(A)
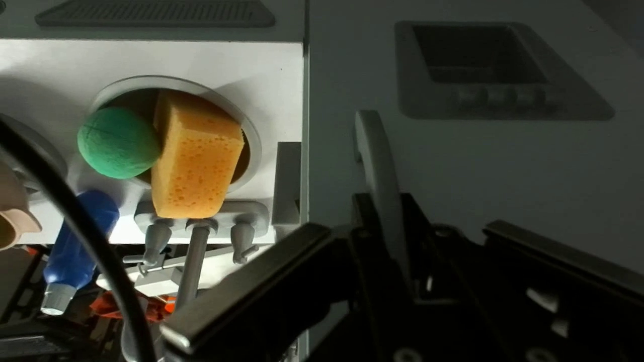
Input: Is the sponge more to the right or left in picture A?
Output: left
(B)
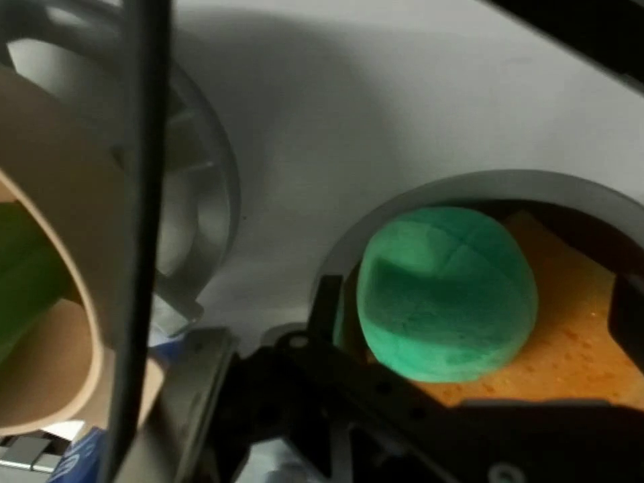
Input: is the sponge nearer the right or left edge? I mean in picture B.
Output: right
